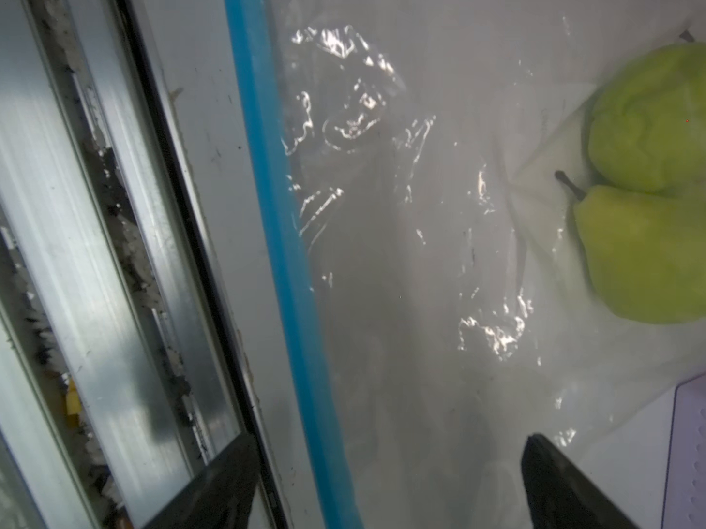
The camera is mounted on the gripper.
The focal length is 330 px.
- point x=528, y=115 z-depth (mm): 172
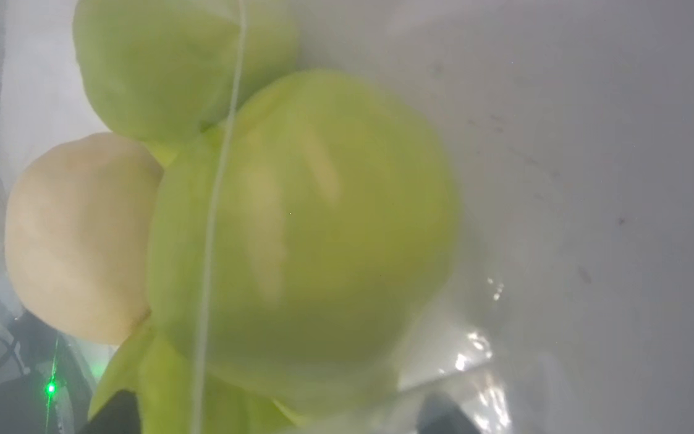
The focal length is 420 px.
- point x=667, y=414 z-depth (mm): 99
